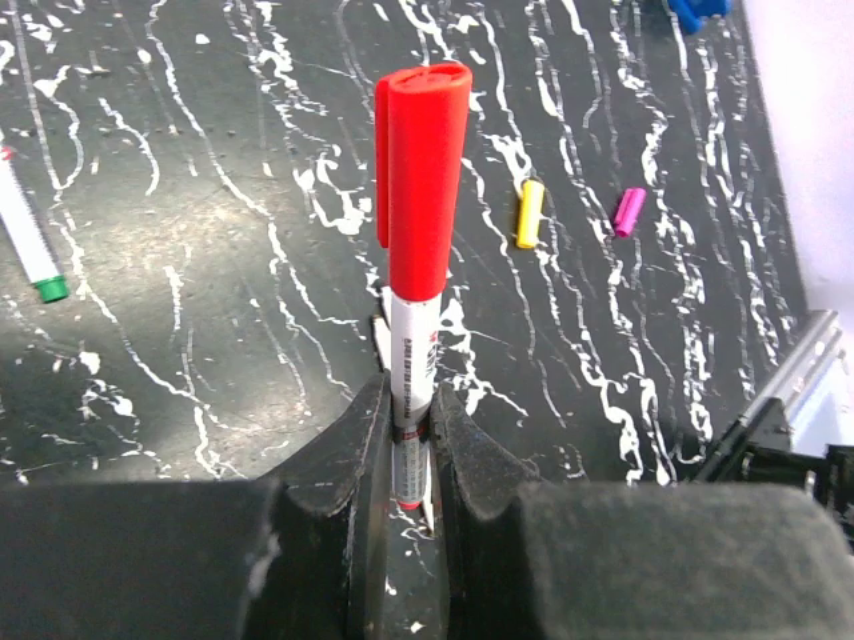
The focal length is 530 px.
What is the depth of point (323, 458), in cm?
8.8
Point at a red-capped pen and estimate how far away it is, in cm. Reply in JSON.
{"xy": [422, 103], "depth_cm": 7.0}
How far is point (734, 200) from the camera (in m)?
0.512
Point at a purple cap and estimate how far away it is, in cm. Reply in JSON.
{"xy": [633, 199], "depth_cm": 39.7}
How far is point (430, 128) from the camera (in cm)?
7.3
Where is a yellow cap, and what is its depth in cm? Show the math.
Location: (531, 187)
Edges: (526, 248), (534, 178)
Span in the image = sqrt((534 - 526)^2 + (248 - 178)^2) = 70 px
True span: about 4.6 cm
Distance from the camera = focal length * true span / span in the image = 530 * 4.6 / 70 = 34.8 cm
